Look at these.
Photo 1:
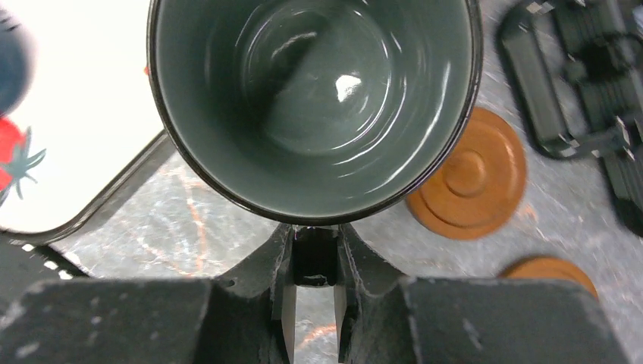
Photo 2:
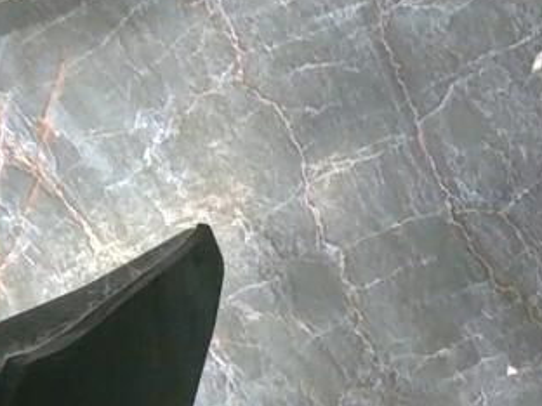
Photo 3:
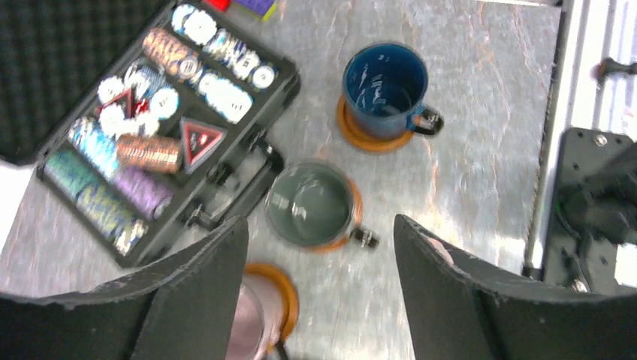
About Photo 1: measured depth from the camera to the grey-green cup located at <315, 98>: 15.6 cm
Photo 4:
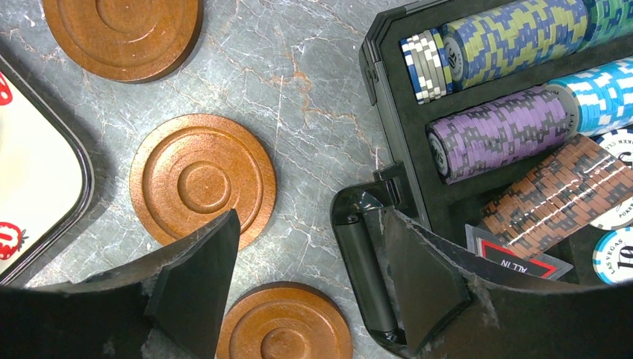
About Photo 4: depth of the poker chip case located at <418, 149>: 19.7 cm
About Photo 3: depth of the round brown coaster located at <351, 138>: 42.1 cm
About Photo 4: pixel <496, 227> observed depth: 18.8 cm
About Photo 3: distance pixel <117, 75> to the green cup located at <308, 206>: 32.1 cm
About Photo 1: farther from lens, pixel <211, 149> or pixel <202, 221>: pixel <202, 221>
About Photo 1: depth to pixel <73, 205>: 22.7 cm
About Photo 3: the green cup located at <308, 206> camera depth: 41.2 cm
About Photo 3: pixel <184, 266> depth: 8.7 cm
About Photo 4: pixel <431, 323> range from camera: 9.1 cm
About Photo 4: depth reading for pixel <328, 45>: 24.0 cm
